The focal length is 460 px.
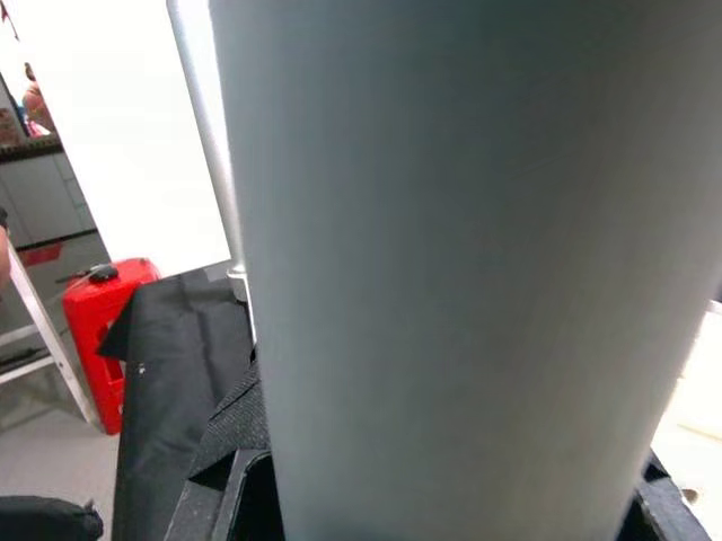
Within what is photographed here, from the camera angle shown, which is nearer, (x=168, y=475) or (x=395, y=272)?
(x=395, y=272)

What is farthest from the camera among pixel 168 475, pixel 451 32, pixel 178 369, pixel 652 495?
pixel 178 369

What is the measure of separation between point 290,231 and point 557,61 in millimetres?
30

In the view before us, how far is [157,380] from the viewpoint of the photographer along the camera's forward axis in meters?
0.456

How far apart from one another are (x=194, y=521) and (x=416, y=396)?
0.036m

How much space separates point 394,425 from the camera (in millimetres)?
55

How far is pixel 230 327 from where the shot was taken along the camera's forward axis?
539 mm

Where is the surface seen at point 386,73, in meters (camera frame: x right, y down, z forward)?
(0.002, -0.017, 0.040)

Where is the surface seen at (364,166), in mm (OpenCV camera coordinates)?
(0, -10, 44)

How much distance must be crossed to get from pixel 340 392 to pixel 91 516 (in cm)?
28.5

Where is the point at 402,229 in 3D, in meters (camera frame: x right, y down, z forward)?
(0.004, -0.004, 0.045)

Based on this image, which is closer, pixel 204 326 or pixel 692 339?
pixel 692 339

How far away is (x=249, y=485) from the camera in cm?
6.7

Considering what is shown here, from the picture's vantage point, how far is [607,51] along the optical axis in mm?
38

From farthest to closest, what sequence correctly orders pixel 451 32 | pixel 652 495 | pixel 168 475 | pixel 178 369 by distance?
pixel 178 369 → pixel 168 475 → pixel 652 495 → pixel 451 32

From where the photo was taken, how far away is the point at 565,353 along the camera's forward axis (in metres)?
0.049

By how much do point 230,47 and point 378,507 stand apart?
0.190ft

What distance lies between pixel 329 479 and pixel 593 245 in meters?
0.044

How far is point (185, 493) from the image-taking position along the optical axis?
0.065 m

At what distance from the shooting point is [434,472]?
2.22 inches

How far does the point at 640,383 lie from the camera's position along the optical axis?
2.07 inches

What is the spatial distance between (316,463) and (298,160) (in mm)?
40

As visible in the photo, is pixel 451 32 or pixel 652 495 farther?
pixel 652 495
